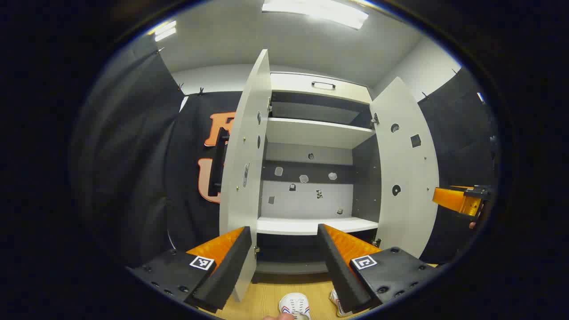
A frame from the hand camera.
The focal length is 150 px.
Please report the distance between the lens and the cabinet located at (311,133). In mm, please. Approx. 536 mm.
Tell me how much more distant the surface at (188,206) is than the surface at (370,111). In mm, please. Approx. 162 mm.
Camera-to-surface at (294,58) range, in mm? Approx. 1609 mm.
